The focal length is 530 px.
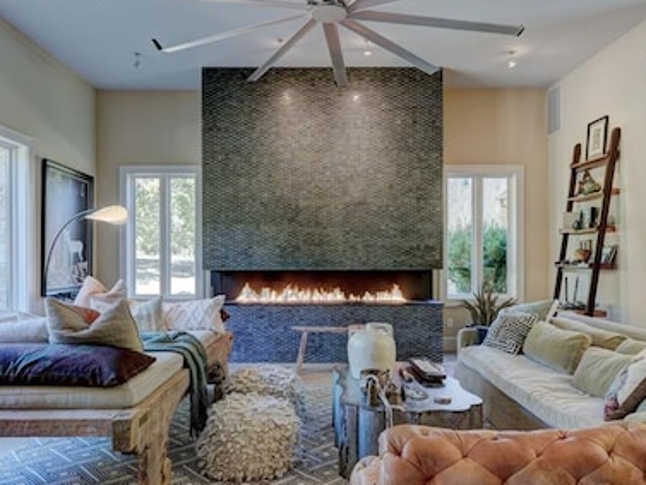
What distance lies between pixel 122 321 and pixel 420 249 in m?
4.29

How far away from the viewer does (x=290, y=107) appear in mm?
6378

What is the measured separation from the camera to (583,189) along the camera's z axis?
6.06 metres

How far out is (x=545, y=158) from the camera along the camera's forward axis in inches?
283

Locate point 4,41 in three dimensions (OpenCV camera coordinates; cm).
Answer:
(-302, -189, 504)

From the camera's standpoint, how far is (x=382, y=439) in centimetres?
131

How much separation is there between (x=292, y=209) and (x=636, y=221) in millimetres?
3616

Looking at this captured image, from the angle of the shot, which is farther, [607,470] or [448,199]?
[448,199]

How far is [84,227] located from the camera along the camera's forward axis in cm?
689

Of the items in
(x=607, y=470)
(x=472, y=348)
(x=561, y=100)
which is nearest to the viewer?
(x=607, y=470)

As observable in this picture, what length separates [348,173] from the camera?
639 cm

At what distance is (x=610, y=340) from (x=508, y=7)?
3014mm

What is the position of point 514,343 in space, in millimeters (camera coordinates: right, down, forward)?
(1485, 788, 4116)

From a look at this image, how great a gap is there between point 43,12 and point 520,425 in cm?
521

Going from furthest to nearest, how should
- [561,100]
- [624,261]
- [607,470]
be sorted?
1. [561,100]
2. [624,261]
3. [607,470]

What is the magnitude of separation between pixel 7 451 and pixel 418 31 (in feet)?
16.0

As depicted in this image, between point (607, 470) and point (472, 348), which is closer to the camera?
point (607, 470)

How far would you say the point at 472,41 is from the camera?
5.55 m

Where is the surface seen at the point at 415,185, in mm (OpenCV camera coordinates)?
(1102, -668, 6392)

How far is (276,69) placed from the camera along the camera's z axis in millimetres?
6336

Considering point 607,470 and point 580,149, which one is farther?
point 580,149

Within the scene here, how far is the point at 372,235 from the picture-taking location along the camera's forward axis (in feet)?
21.0

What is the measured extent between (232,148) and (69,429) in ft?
14.6
